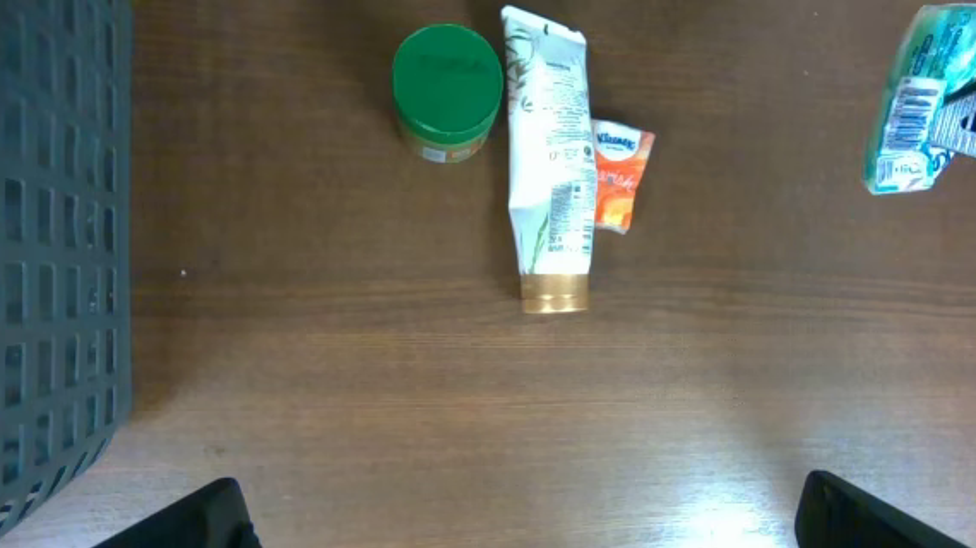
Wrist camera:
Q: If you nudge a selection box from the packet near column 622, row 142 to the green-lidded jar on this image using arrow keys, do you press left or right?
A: left
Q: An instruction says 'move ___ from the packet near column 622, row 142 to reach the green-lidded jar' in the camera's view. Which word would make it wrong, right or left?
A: right
